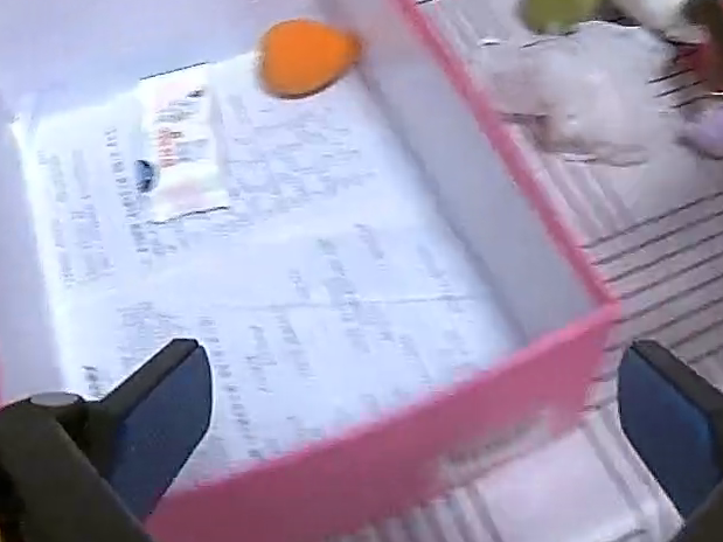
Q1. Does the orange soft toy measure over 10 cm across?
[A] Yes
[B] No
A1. B

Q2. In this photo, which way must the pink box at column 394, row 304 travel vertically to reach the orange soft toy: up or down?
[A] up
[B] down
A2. A

